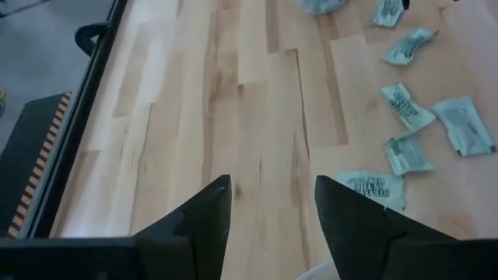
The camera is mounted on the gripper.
Suppose someone nudged the pale green paper sweetener packet near (401, 147) farther from the gripper. In the camera's view, would it shift right or left?
A: right
B: left
A: right

Would taping a card over the left half of the image leave the pale green paper sweetener packet near (401, 147) mostly uncovered?
A: no
B: yes
B: yes

